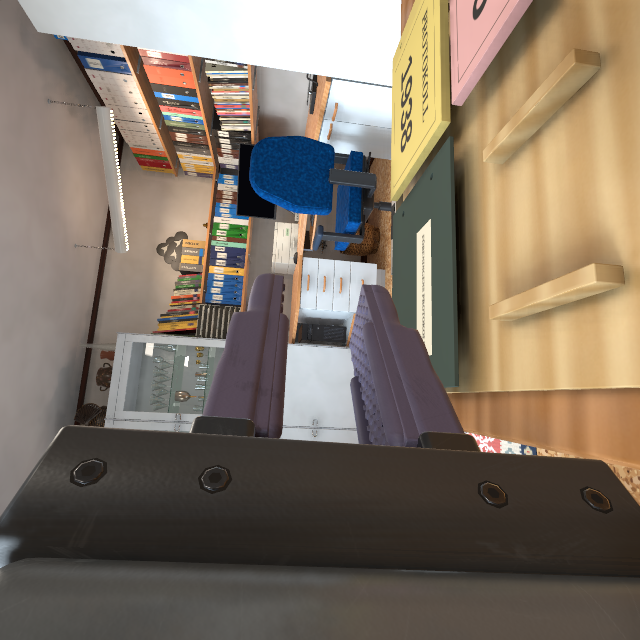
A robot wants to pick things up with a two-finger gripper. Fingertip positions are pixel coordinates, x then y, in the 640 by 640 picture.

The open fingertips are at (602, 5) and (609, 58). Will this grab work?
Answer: No

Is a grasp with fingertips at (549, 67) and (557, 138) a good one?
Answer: Yes

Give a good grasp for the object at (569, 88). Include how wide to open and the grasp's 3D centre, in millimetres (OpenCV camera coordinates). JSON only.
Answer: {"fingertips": [[527, 165], [528, 91]], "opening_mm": 51, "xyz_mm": [138, -128, 263]}

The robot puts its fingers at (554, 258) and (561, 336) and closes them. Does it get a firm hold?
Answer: Yes

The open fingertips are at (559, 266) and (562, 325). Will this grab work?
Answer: Yes

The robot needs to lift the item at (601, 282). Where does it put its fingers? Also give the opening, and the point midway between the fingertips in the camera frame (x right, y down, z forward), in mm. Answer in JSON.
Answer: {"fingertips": [[550, 270], [553, 326]], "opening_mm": 33, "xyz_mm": [134, -12, 229]}

